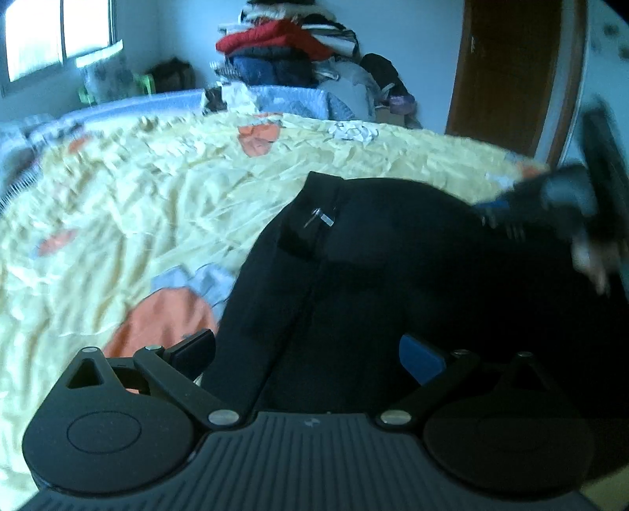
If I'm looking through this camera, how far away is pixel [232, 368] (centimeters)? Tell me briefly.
Depth: 17.9 centimetres.

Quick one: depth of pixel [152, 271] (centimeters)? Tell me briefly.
Looks like 24.2 centimetres.

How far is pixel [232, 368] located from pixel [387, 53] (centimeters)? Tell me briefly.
Just about 240.3 centimetres.

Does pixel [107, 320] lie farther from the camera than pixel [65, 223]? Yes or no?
No.

